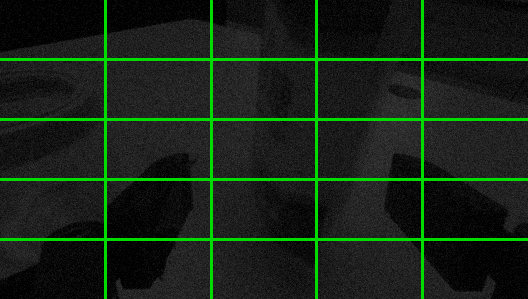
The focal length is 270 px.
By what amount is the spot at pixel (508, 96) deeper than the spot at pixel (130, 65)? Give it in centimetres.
88.6
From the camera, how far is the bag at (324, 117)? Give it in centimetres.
10.5
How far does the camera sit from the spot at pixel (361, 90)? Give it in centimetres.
9.5
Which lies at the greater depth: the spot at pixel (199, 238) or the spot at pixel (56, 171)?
spot at pixel (199, 238)
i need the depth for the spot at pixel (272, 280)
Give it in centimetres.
16.2
